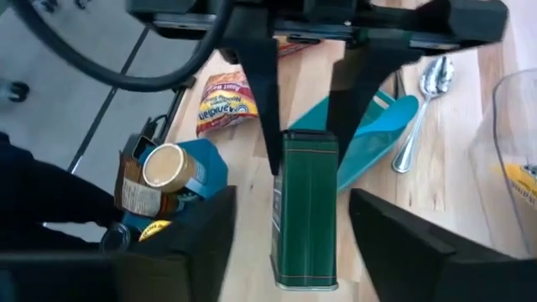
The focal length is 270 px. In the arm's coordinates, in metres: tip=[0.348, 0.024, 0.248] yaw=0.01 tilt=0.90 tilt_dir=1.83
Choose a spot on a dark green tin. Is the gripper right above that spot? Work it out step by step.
Dark green tin: pixel (303, 255)
Going straight down, the gripper lands at: (308, 219)
Offset right in the picture ≈ -0.005 m
Offset up in the picture ≈ -0.017 m
Picture right, in the arm's axes = (cos(yaw), sin(yaw)) = (cos(0.01), sin(0.01)) = (1.000, 0.010)
Picture up, in the arm's axes = (-sin(yaw), cos(yaw)) = (-0.010, 1.000)
Move = offset right × picture right + offset up × picture up = -0.005 × (1.000, 0.010) + (-0.017) × (-0.010, 1.000) = (-0.005, -0.017) m
Target = tip + move = (0.348, 0.024) + (-0.005, -0.017) = (0.343, 0.007) m
Length of the move = √((-0.005)² + (-0.017)²) = 0.018 m
Lined up (within 0.02 m)? 0.018 < 0.02, so yes
